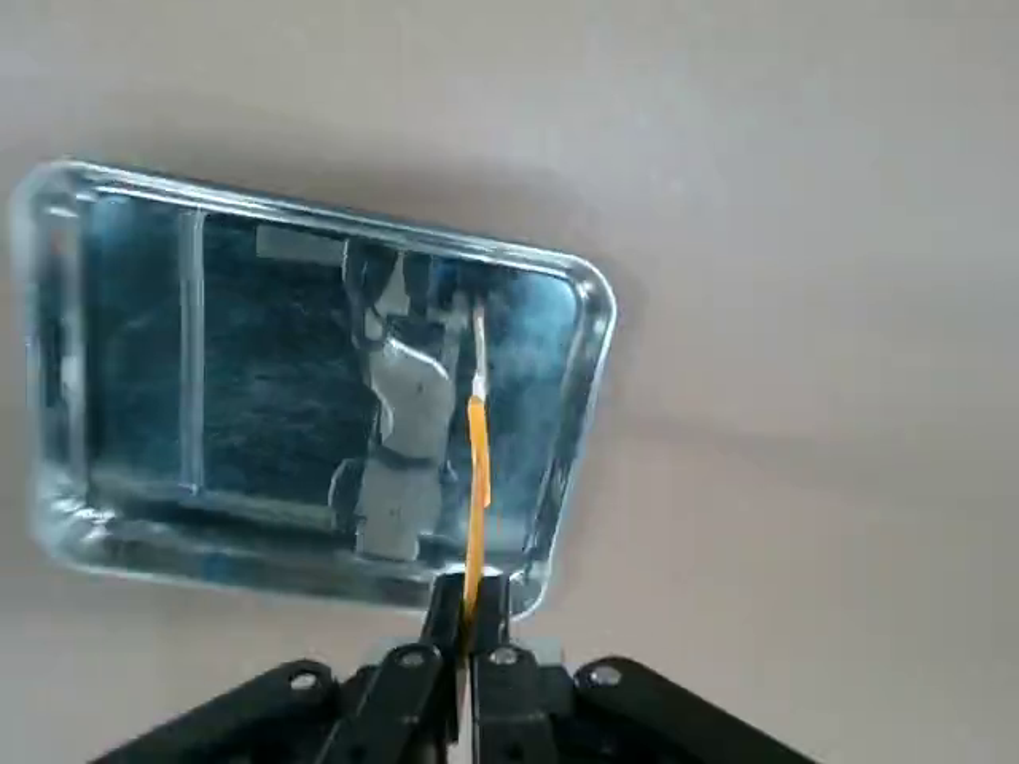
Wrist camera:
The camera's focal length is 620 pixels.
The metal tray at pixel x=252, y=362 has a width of 26.3 cm.
